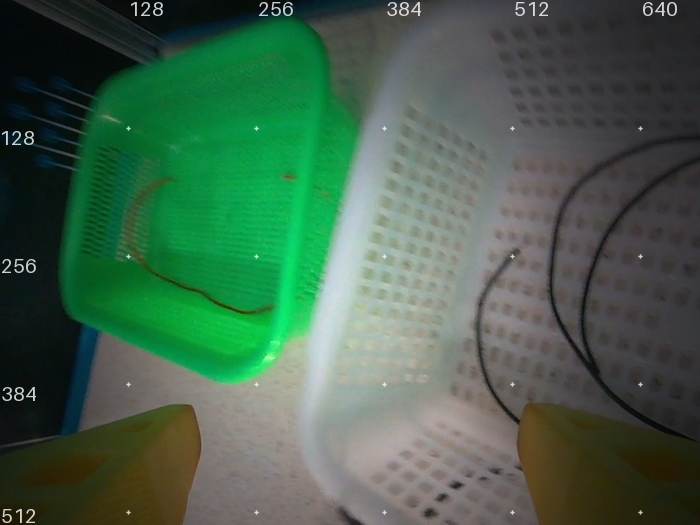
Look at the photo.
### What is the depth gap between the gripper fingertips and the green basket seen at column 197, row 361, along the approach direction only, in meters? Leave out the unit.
0.185

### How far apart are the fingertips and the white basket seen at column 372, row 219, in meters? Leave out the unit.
0.156

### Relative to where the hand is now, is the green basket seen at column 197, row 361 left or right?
left

